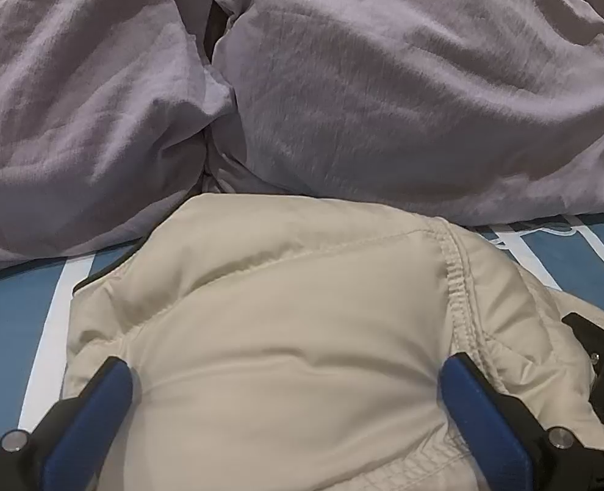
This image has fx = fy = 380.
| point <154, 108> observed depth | 9.6 inches |
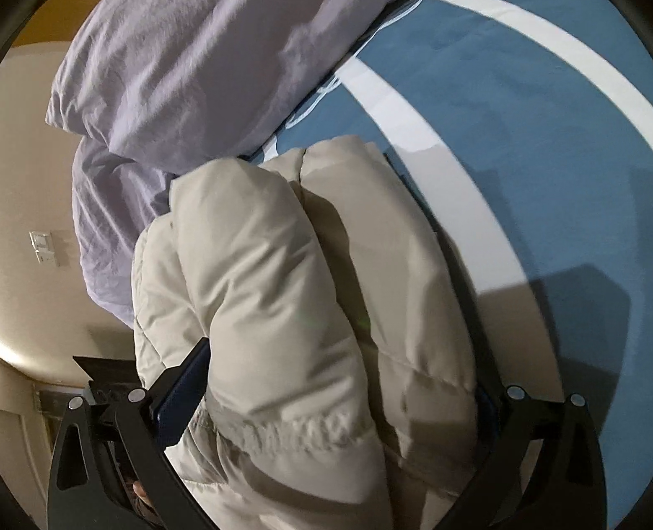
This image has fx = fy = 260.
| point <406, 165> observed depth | 5.5 inches |
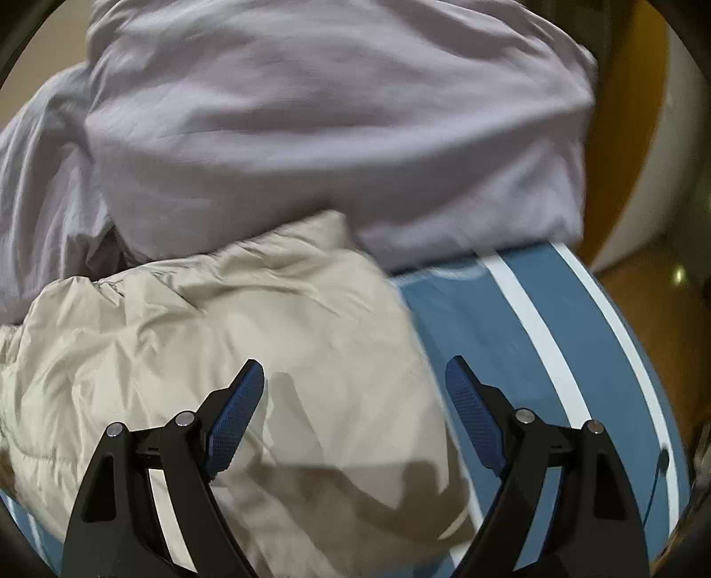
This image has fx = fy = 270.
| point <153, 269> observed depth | 6.6 inches |
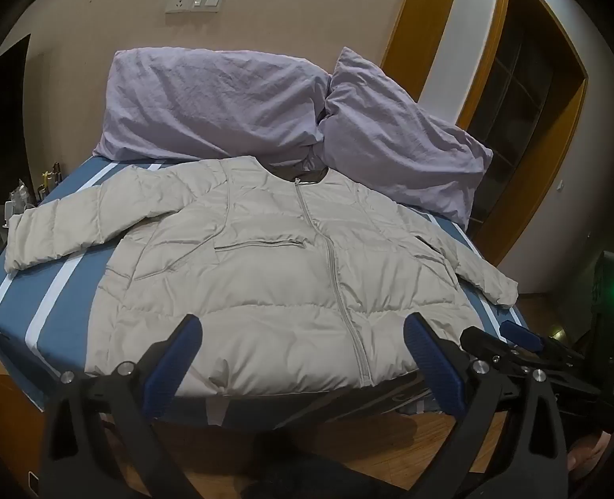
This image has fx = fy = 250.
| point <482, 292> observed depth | 17.9 inches |
